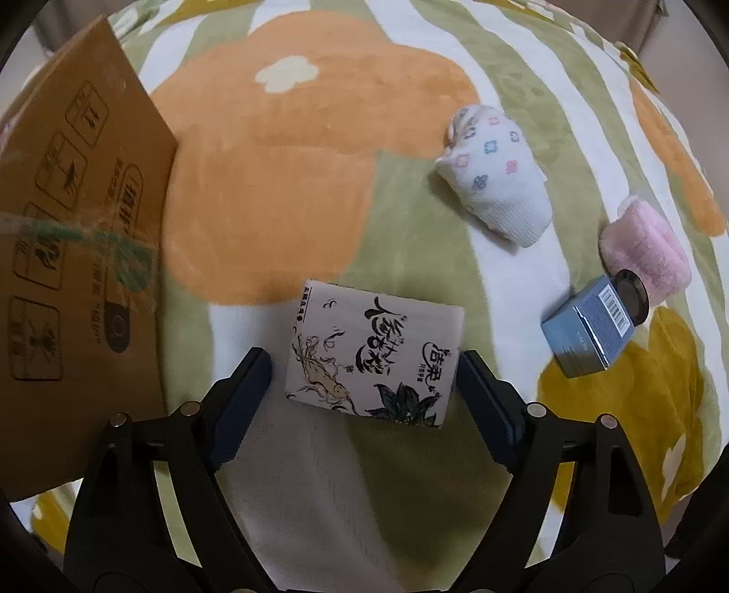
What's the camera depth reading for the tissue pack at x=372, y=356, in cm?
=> 9.8 cm.
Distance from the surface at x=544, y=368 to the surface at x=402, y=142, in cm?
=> 14.4 cm.
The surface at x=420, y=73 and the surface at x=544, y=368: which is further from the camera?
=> The surface at x=420, y=73.
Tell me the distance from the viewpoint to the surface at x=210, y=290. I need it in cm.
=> 11.5 cm.
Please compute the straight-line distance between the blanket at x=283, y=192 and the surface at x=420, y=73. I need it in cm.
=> 13.8 cm.
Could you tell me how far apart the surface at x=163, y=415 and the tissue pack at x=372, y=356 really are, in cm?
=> 10.0 cm.
